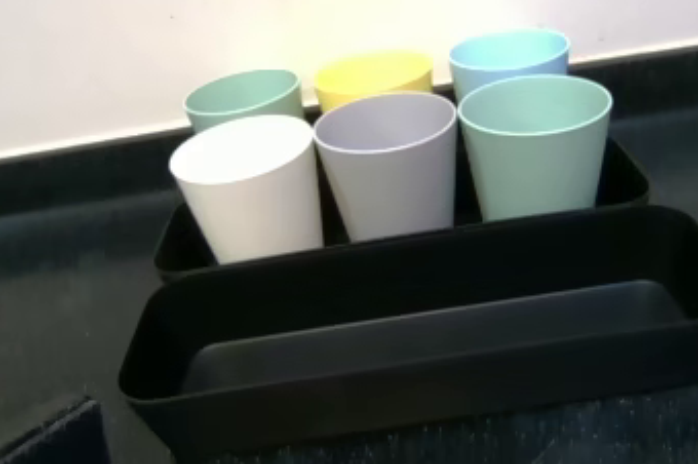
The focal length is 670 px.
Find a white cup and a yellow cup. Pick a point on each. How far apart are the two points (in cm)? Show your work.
White cup: pixel (251, 148), depth ≈ 43.4 cm
Yellow cup: pixel (370, 74), depth ≈ 51.9 cm
Gap across the image ≈ 10.3 cm
Depth gap = 51.9 − 43.4 = 8.5 cm
Straight-line distance = √(gap across the image² + depth gap²) = √(10.3² + 8.5²) = 13.4 cm
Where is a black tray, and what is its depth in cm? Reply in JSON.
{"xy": [561, 306], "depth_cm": 38.8}
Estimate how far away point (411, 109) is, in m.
0.440
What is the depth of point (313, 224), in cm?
41.6
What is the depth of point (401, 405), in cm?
32.0
